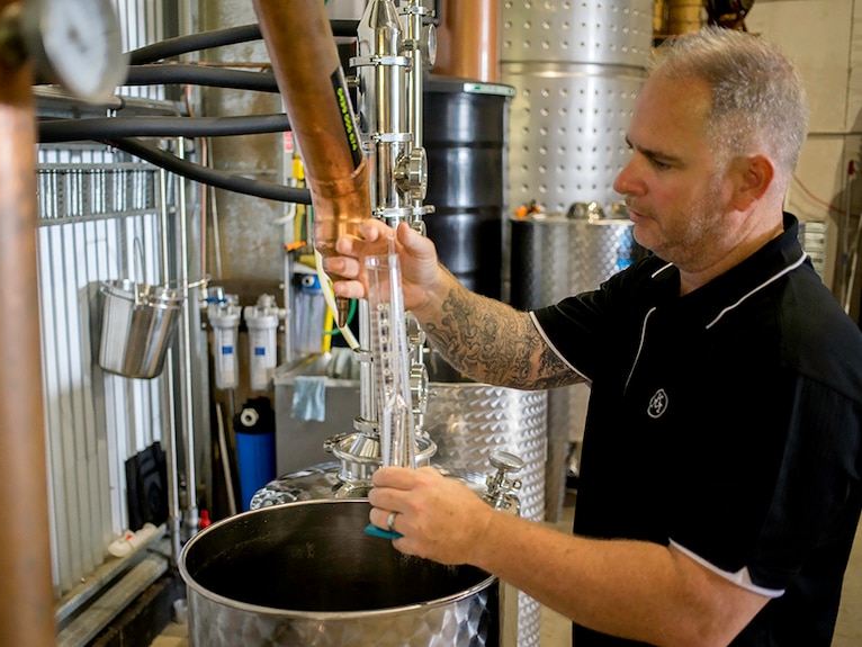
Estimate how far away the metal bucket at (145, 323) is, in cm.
268.4
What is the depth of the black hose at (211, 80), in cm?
152.9
